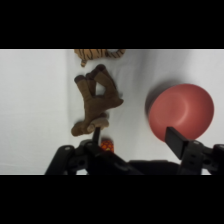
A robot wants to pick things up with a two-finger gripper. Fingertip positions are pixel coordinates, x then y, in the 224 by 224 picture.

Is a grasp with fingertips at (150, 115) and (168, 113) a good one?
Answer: No

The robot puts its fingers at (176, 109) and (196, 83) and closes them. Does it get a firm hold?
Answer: Yes

